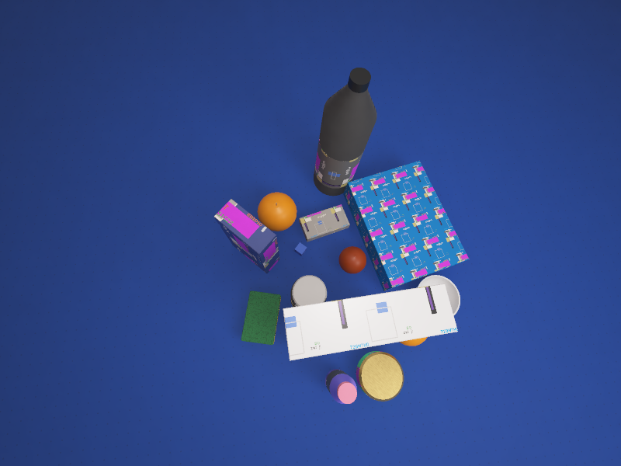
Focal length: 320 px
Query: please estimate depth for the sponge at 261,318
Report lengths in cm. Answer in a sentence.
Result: From where the picture was taken, the sponge at 261,318 is about 61.1cm away.
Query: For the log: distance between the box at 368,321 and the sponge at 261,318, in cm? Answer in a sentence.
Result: The box at 368,321 and the sponge at 261,318 sit about 31.4cm from each other.
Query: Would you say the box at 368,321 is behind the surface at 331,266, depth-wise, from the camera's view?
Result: No.
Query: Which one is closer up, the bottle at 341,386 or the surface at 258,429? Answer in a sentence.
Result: Of the bottle at 341,386 and the surface at 258,429, the camera is closer to the bottle at 341,386.
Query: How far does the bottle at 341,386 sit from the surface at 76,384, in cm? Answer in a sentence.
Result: The surface at 76,384 and the bottle at 341,386 are 48.7cm apart.
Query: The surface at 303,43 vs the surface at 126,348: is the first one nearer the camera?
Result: No.
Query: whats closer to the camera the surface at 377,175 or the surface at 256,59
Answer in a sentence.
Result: In the depth comparison of the surface at 377,175 and the surface at 256,59, the closer one is the surface at 377,175.
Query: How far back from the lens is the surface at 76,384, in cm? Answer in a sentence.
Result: Relative to the camera, the surface at 76,384 sits at a depth of 58.2cm.
